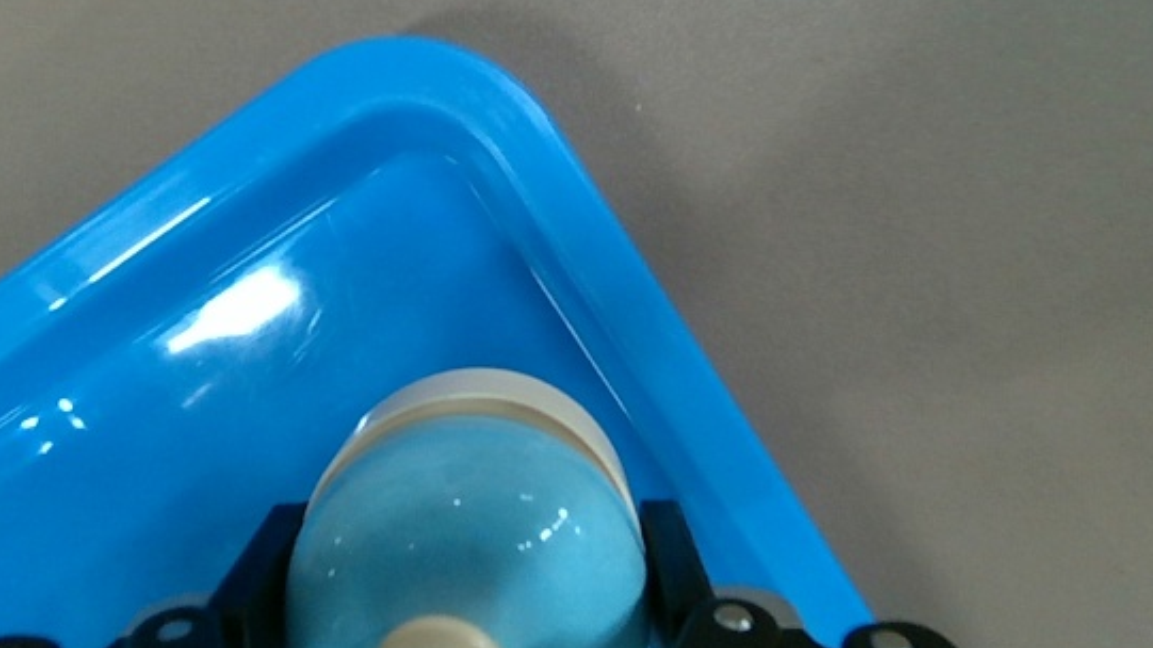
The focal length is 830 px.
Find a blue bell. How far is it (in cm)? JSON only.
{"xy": [467, 572], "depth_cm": 11.7}
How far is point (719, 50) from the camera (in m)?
0.190
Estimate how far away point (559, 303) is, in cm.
19.6
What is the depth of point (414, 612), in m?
0.116
